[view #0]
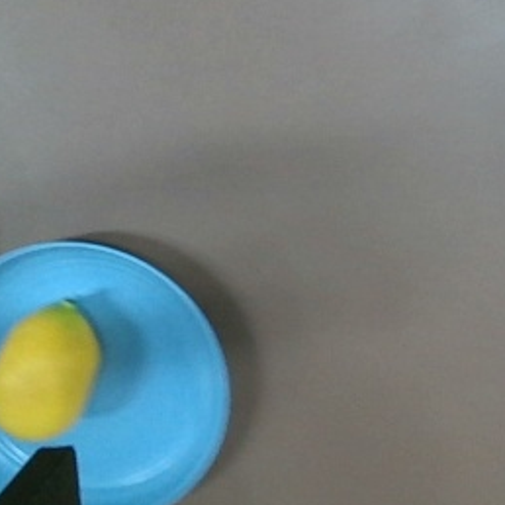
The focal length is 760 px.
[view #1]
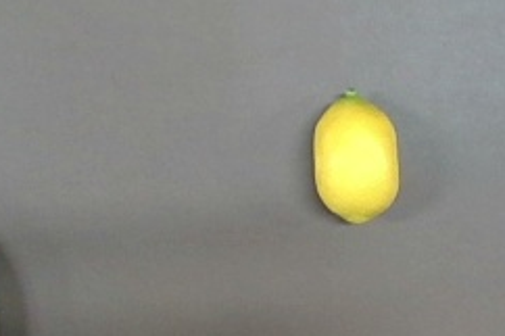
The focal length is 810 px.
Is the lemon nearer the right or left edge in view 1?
right
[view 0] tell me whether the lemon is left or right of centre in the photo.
left
